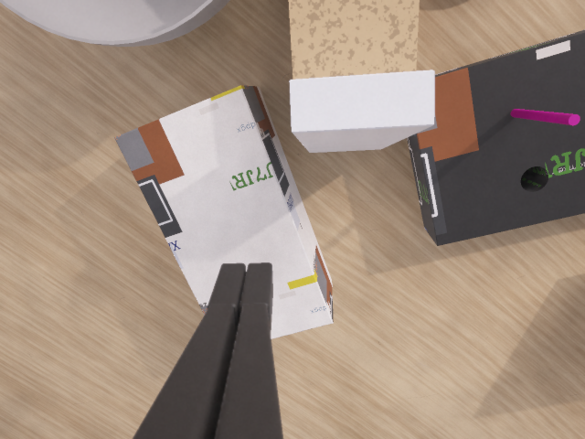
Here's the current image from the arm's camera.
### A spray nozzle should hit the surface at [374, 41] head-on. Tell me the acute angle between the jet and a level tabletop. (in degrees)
90°

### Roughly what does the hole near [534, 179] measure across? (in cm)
1.5cm

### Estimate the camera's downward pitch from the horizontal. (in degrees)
70°

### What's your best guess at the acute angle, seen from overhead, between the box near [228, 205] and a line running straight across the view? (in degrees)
70°

